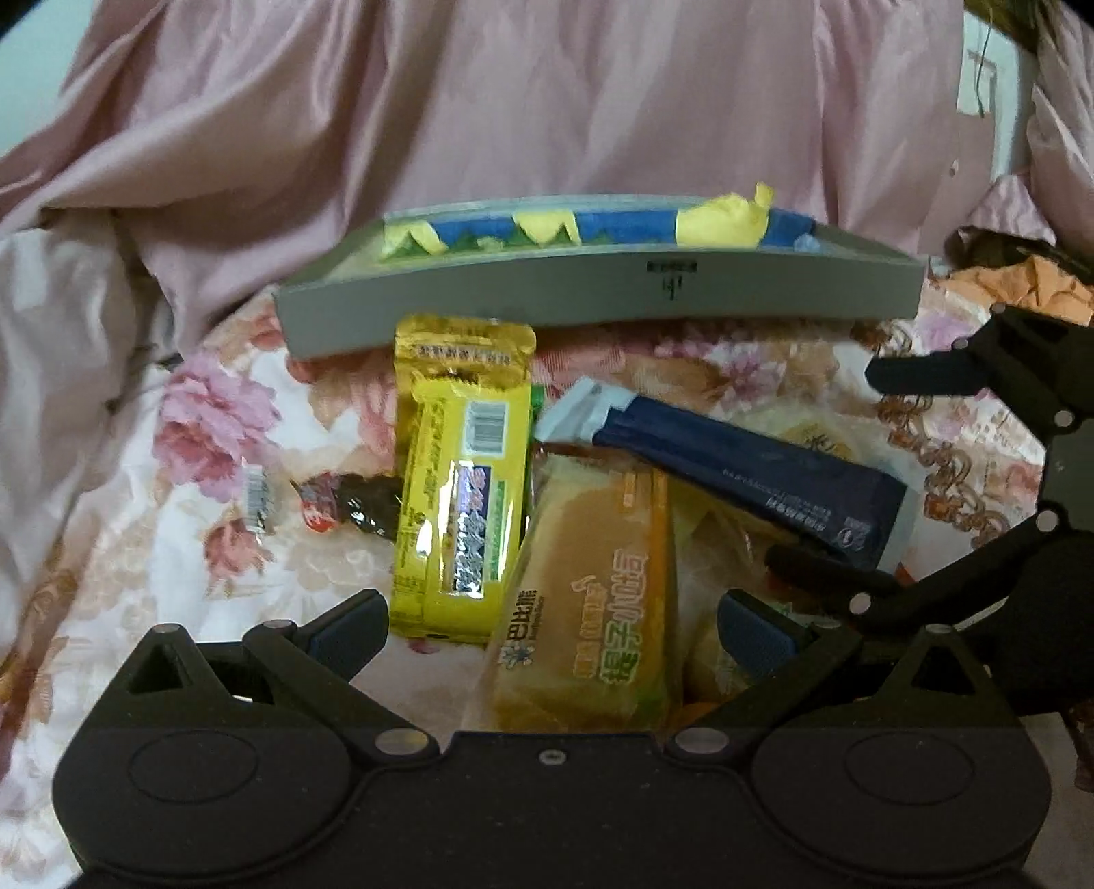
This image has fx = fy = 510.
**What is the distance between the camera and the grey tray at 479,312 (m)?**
roughly 0.212m

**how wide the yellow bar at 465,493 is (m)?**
roughly 0.050m

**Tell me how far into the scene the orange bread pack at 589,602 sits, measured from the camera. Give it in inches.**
roughly 5.6in

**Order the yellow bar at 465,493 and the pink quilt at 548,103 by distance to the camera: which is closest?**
the yellow bar

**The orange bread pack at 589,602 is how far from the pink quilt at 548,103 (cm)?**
roughly 50.9cm

